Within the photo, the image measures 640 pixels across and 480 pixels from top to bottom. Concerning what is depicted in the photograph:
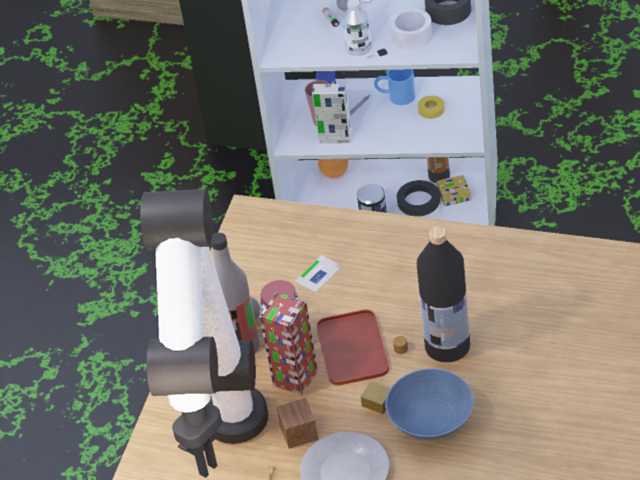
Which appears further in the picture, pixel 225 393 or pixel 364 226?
pixel 364 226

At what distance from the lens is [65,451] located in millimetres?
4679

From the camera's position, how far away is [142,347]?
192.60 inches

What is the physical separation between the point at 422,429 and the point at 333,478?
0.19 m

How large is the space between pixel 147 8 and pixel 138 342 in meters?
1.30

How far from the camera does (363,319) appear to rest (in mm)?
3743

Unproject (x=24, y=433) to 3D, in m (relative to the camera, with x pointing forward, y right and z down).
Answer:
(4.733, -0.732, 0.479)

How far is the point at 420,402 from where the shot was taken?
11.740 feet

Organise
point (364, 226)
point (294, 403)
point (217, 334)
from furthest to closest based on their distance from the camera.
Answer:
point (364, 226)
point (294, 403)
point (217, 334)

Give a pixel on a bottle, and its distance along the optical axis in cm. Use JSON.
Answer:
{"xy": [443, 299], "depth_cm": 352.0}

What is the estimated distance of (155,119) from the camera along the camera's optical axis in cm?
550.5

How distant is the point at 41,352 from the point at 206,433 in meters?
1.85

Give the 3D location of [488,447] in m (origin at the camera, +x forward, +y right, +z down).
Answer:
(3.495, 0.308, 0.380)

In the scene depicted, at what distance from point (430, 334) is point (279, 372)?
0.965 ft

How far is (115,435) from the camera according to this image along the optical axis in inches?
184.96

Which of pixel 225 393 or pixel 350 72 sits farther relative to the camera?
pixel 350 72

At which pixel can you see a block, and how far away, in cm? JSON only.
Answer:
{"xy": [297, 423], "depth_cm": 350.7}

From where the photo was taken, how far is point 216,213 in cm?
520.7

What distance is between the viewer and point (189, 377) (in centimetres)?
302.3
